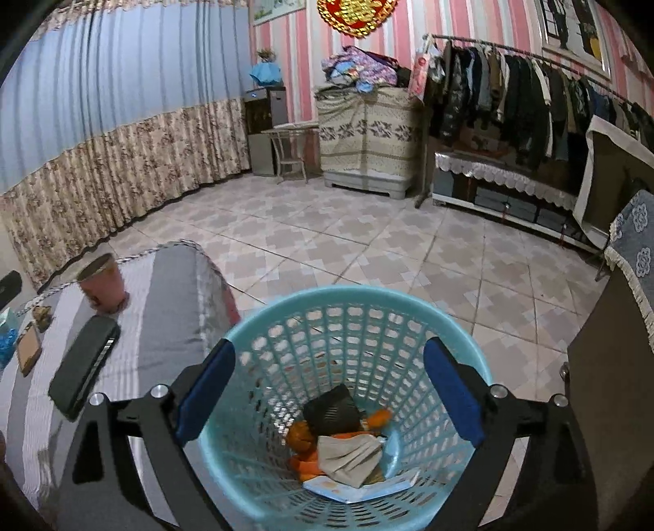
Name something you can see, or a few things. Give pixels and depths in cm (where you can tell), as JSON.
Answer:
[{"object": "basket", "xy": [360, 311], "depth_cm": 28.2}, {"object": "crumpled beige cloth", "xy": [348, 454], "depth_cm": 26.2}, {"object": "flat paper", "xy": [361, 492]}]

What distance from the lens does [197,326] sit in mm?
261

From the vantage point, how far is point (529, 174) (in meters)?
1.292

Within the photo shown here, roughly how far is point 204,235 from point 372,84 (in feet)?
5.096

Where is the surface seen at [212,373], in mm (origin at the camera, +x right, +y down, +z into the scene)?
(-45, 41, 84)

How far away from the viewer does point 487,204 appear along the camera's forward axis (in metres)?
1.512

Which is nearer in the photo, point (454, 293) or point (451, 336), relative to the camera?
point (451, 336)

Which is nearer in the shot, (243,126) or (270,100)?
(270,100)

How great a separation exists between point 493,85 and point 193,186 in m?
2.803

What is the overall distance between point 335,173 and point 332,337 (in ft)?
6.304

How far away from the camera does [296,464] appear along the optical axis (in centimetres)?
27.2

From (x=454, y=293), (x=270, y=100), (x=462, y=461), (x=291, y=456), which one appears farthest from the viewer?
(x=270, y=100)

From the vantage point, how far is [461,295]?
3.157ft

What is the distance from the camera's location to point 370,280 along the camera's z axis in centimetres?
107.2

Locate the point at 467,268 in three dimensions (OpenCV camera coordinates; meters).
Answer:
(0.688, 0.000, 1.111)

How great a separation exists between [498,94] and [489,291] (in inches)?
46.61

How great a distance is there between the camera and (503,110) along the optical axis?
1024 millimetres

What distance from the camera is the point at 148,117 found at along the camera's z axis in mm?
1588
